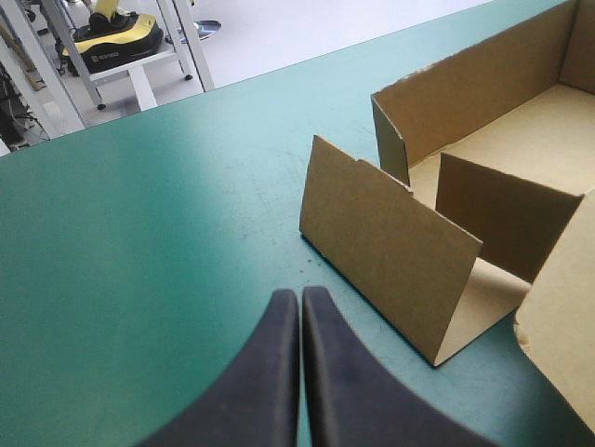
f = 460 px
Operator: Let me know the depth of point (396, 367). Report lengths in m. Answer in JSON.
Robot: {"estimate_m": 0.320}
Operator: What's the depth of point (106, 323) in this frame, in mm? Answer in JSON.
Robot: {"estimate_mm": 397}
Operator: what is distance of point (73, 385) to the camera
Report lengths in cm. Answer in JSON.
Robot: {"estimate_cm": 35.5}
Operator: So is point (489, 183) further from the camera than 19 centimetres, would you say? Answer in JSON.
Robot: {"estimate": true}
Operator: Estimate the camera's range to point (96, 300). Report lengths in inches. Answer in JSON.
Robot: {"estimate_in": 16.5}
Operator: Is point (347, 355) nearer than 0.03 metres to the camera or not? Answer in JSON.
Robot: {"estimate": false}
